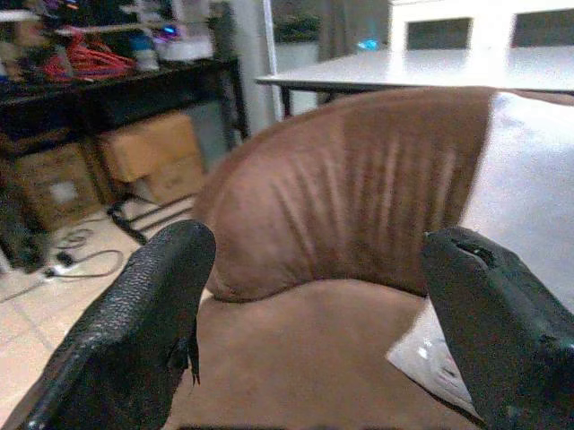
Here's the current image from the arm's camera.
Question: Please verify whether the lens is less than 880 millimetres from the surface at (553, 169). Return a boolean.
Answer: true

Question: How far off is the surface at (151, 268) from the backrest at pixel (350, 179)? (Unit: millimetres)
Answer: 666

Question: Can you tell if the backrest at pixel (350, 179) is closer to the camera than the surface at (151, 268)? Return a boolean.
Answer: false

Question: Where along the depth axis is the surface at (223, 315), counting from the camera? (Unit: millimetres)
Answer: 702

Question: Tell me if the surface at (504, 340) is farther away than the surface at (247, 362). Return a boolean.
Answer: false

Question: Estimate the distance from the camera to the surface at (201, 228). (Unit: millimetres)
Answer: 93

